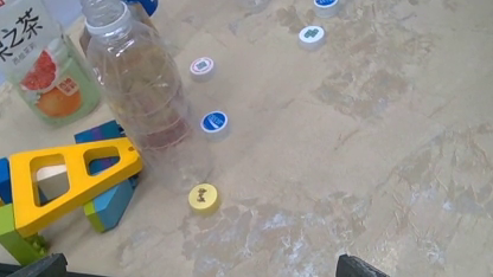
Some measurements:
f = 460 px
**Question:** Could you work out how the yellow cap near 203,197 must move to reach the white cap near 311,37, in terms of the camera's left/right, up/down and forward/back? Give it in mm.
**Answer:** 120 millimetres right, 183 millimetres up and 92 millimetres forward

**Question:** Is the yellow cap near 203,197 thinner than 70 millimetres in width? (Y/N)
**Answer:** Y

